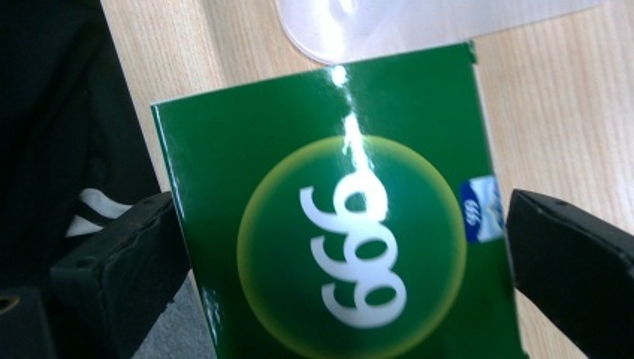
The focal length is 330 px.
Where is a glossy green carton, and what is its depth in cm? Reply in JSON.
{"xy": [329, 160], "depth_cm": 7.4}
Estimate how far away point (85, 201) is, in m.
0.252
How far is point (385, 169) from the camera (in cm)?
7.5
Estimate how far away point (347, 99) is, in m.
0.073
